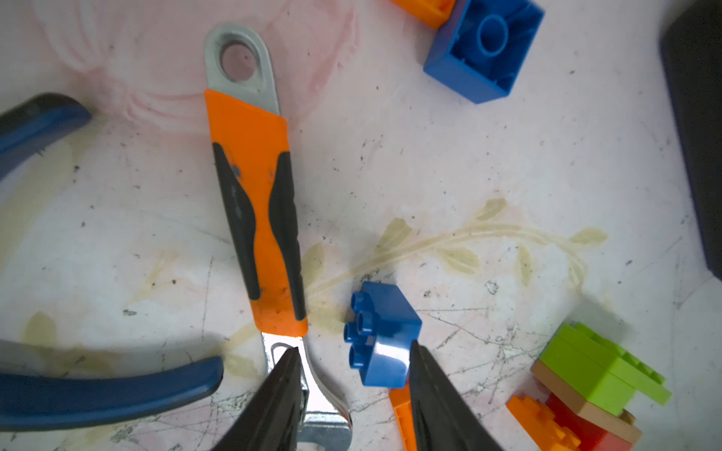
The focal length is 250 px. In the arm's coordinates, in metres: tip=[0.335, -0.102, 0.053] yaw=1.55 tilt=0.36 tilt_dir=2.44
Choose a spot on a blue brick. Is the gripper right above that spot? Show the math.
Blue brick: pixel (391, 323)
Going straight down, the gripper lands at: (339, 308)
Offset right in the image ≈ 0.017 m
Offset up in the image ≈ 0.008 m, ignoring height (the point only appears below the landing spot because of the viewpoint)
Image right, in the arm's axes = (cos(yaw), sin(yaw)) = (cos(1.55), sin(1.55)) = (0.021, 1.000)
Image up, in the arm's axes = (-sin(yaw), cos(yaw)) = (-1.000, 0.021)
Move = offset right · image right + offset up · image up = 0.017 · (0.021, 1.000) + 0.008 · (-1.000, 0.021) = (-0.008, 0.017) m
Target = tip + move = (0.335, -0.102) + (-0.008, 0.017) = (0.327, -0.085) m
Length of the move = √((-0.008)² + 0.017²) = 0.019 m
Lined up (within 0.02 m)? 0.019 < 0.02, so yes
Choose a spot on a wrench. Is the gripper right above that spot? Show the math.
Wrench: pixel (253, 195)
Going straight down, the gripper lands at: (339, 308)
Offset right in the image ≈ -0.035 m
Offset up in the image ≈ 0.057 m
Image right, in the arm's axes = (cos(yaw), sin(yaw)) = (cos(1.55), sin(1.55)) = (0.021, 1.000)
Image up, in the arm's axes = (-sin(yaw), cos(yaw)) = (-1.000, 0.021)
Move = offset right · image right + offset up · image up = -0.035 · (0.021, 1.000) + 0.057 · (-1.000, 0.021) = (-0.058, -0.034) m
Target = tip + move = (0.335, -0.102) + (-0.058, -0.034) = (0.277, -0.136) m
Length of the move = √((-0.058)² + (-0.034)²) = 0.067 m
Lined up (within 0.02 m)? 0.067 ≥ 0.02, so no
